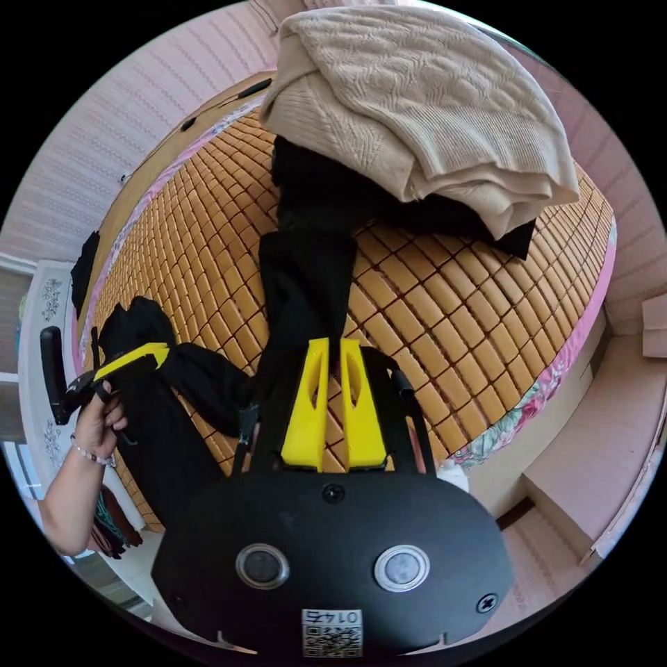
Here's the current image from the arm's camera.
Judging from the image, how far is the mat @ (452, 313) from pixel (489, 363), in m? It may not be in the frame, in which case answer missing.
0.055 m
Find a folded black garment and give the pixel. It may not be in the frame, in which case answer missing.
(333, 195)
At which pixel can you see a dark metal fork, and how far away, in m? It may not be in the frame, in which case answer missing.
missing
